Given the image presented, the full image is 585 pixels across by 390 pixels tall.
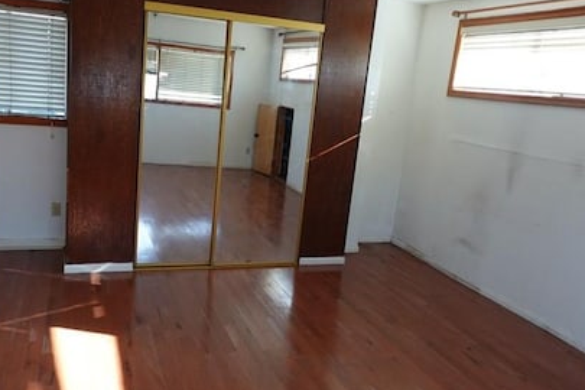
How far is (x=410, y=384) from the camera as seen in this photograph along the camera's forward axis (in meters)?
2.76

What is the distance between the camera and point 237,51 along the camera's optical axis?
3823 mm

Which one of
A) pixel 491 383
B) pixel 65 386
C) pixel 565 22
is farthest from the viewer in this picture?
pixel 565 22

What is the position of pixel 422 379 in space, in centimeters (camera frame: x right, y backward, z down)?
(70, -283, 100)

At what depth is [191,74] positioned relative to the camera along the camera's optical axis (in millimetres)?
3764

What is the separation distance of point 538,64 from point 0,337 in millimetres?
3898

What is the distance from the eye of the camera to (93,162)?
3518 mm

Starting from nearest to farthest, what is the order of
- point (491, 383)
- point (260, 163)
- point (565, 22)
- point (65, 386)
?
point (65, 386)
point (491, 383)
point (565, 22)
point (260, 163)

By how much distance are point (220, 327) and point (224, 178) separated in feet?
4.32

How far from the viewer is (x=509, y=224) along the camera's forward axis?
3.93 meters

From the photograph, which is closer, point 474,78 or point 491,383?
point 491,383

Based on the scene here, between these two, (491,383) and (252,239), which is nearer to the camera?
(491,383)

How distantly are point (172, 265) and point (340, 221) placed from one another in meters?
1.50

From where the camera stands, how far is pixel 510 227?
392 centimetres

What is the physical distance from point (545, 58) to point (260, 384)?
9.66 feet

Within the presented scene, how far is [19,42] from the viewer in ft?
12.0

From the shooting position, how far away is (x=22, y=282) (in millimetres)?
3395

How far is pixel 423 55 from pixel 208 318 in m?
3.20

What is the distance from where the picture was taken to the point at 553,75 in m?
3.64

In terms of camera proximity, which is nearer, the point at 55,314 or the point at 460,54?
the point at 55,314

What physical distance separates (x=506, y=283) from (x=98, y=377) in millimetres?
2987

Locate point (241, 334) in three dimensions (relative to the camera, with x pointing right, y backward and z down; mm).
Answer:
(-309, -3071, 841)

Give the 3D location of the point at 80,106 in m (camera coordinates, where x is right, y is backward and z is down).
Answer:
(-1.44, -3.38, -0.60)
